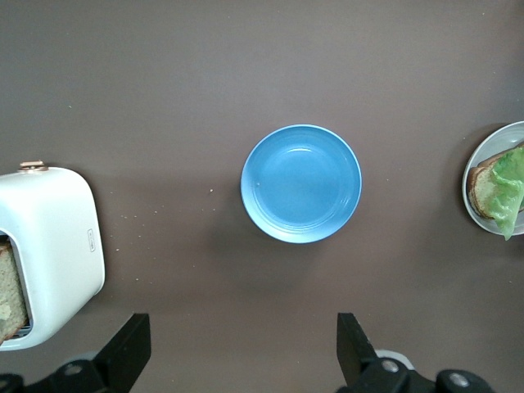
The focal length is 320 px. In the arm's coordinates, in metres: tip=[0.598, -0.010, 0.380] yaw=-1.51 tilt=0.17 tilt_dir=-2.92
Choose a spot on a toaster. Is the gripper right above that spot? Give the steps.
Toaster: at (47, 212)
Spot straight below the gripper: (252, 181)
Error right in the picture ≈ -0.265 m
Error up in the picture ≈ -0.012 m
Picture right, in the arm's axes = (cos(yaw), sin(yaw)) = (cos(-1.51), sin(-1.51)) = (0.061, -0.998)
Picture up, in the arm's axes = (-sin(yaw), cos(yaw)) = (0.998, 0.061)
Move = error right × picture right + error up × picture up = -0.265 × (0.061, -0.998) + (-0.012) × (0.998, 0.061) = (-0.028, 0.264) m
New position = tip + move = (0.598, -0.010) + (-0.028, 0.264) = (0.570, 0.254) m
Distance to move = √((-0.028)² + 0.264²) = 0.265 m
Lined up (within 0.02 m)? 0.265 ≥ 0.02, so no
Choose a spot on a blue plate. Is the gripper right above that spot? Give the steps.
Blue plate: at (300, 183)
Spot straight below the gripper: (252, 181)
Error right in the picture ≈ 0.082 m
Error up in the picture ≈ -0.008 m
Picture right, in the arm's axes = (cos(yaw), sin(yaw)) = (cos(-1.51), sin(-1.51)) = (0.061, -0.998)
Picture up, in the arm's axes = (-sin(yaw), cos(yaw)) = (0.998, 0.061)
Move = error right × picture right + error up × picture up = 0.082 × (0.061, -0.998) + (-0.008) × (0.998, 0.061) = (-0.003, -0.082) m
New position = tip + move = (0.598, -0.010) + (-0.003, -0.082) = (0.595, -0.092) m
Distance to move = √((-0.003)² + (-0.082)²) = 0.082 m
Lined up (within 0.02 m)? 0.082 ≥ 0.02, so no
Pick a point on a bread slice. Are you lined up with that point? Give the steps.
Bread slice: at (13, 311)
Spot straight below the gripper: (252, 181)
Error right in the picture ≈ -0.293 m
Error up in the picture ≈ -0.120 m
Picture right, in the arm's axes = (cos(yaw), sin(yaw)) = (cos(-1.51), sin(-1.51)) = (0.061, -0.998)
Picture up, in the arm's axes = (-sin(yaw), cos(yaw)) = (0.998, 0.061)
Move = error right × picture right + error up × picture up = -0.293 × (0.061, -0.998) + (-0.120) × (0.998, 0.061) = (-0.138, 0.285) m
New position = tip + move = (0.598, -0.010) + (-0.138, 0.285) = (0.460, 0.275) m
Distance to move = √((-0.138)² + 0.285²) = 0.317 m
Lined up (within 0.02 m)? 0.317 ≥ 0.02, so no
